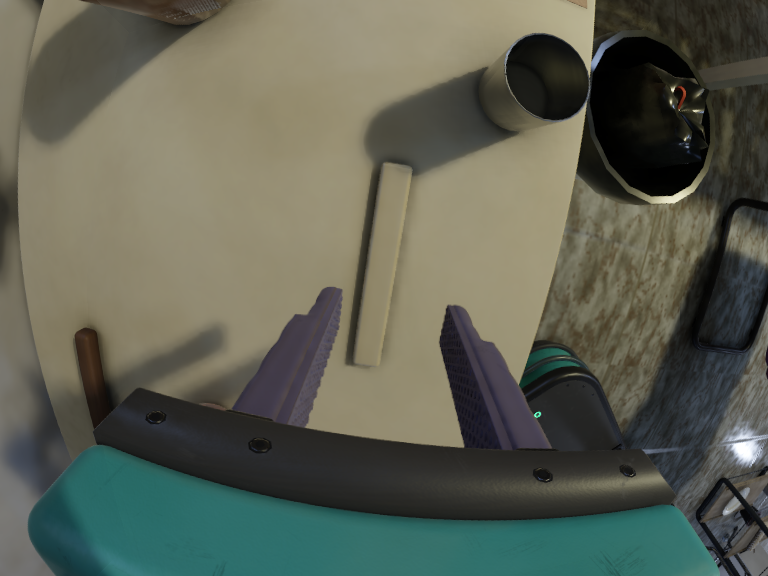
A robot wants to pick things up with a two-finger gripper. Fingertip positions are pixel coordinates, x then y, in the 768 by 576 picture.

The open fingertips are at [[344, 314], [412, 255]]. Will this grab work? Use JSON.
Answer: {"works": false, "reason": "slips"}

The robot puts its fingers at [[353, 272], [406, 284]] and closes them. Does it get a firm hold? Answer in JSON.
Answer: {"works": true}

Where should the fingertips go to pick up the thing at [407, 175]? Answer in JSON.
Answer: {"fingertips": [[349, 265], [409, 274]]}

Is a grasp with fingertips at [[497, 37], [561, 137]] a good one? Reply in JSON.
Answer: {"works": true}

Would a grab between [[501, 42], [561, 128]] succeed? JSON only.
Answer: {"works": true}

